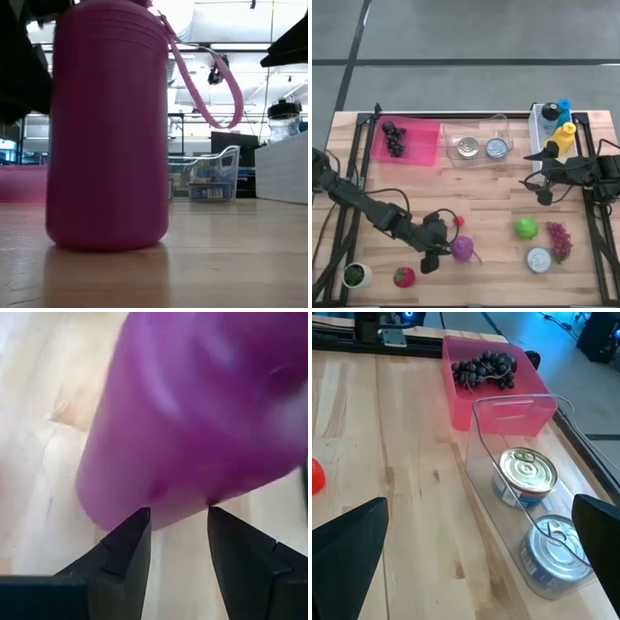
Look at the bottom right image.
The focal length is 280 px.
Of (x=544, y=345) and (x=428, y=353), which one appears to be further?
(x=544, y=345)

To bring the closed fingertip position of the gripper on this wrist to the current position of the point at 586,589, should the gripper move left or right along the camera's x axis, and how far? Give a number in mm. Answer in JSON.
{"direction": "right", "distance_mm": 136}

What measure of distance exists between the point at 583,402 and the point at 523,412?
2352 mm

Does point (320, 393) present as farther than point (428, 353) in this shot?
No

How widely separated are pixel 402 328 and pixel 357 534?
27.52 inches

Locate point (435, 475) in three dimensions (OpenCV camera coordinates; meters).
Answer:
(-0.045, 0.014, 0.408)

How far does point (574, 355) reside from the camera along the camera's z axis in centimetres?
330.7

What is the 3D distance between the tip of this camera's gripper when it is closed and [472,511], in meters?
0.274

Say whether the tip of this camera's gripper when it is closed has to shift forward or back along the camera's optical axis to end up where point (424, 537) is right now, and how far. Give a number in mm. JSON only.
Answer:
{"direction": "forward", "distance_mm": 227}

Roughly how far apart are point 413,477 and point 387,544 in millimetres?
109

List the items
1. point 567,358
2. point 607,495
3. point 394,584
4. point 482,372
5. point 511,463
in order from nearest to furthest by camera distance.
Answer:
point 394,584
point 511,463
point 607,495
point 482,372
point 567,358

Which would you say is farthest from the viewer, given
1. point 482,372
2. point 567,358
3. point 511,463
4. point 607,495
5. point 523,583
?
point 567,358

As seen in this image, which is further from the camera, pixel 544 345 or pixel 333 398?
pixel 544 345

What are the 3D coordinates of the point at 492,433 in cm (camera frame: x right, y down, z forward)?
(4.7, -5.8, 50.6)

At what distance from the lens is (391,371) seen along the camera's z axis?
22.90 inches

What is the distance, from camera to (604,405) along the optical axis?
2.560 metres

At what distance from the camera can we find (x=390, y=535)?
1.076 feet

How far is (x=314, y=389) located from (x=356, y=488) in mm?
242

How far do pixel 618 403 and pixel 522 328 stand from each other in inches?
65.67

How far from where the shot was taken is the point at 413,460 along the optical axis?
419 millimetres

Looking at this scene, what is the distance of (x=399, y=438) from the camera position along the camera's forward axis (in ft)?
1.466

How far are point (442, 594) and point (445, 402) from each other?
362mm

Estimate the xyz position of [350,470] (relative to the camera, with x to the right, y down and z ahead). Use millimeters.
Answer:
(-159, 6, 381)

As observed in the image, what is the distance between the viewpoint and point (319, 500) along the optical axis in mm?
340

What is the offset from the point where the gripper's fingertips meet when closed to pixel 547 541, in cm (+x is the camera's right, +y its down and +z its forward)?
(8.7, 7.0, 21.9)

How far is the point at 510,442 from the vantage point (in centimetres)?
50.1

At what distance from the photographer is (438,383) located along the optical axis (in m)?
0.588
